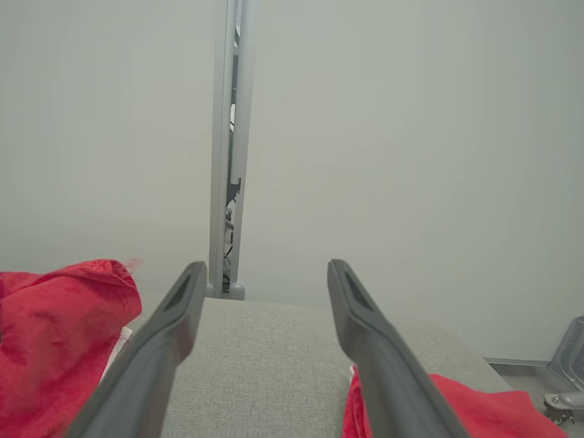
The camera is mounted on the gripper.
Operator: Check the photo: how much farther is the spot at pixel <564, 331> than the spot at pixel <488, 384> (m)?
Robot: 0.509
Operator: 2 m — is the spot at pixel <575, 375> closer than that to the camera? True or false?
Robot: True.
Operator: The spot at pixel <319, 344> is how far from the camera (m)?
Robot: 0.352
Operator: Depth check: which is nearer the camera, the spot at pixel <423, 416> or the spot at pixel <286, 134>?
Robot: spot at pixel <423, 416>
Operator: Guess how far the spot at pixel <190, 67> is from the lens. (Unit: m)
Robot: 0.584
